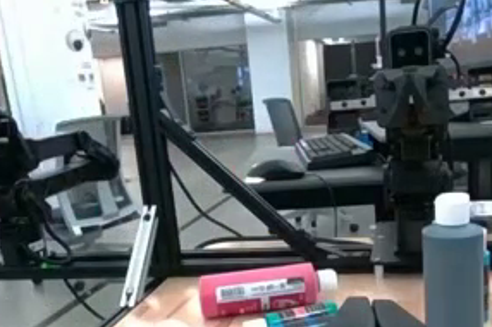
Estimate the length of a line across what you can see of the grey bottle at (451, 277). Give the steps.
Actual size ≈ 4.7 cm
Opposite edges: (424, 277), (482, 277)
Size in the image = 482 - 424 = 58 px
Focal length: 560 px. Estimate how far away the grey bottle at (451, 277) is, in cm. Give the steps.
Depth = focal length × actual size / size in the image = 560 × 4.7 / 58 = 45.4 cm
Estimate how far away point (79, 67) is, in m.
4.104
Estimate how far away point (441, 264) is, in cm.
45.0
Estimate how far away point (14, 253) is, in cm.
84.6
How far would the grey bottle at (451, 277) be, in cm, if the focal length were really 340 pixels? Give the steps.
Depth = focal length × actual size / size in the image = 340 × 4.7 / 58 = 27.6 cm
